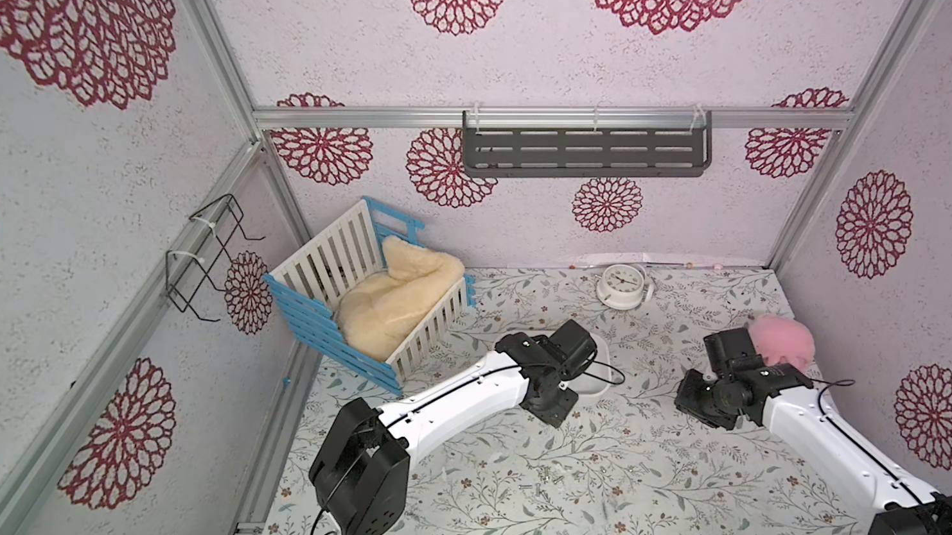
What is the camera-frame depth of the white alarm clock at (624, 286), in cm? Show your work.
Opposite edges: (595, 286), (652, 286)
True size: about 13.8 cm
Apparent size = 652 - 595 = 57 px
Focal length: about 480 px
Distance from the camera = focal length * true size / apparent size = 480 * 13.8 / 57 = 116.2 cm
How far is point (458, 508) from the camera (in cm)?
86.0
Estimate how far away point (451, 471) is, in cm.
90.7
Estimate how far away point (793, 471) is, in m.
0.902
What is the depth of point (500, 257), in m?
1.255
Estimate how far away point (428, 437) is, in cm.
49.0
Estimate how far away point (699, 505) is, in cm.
86.2
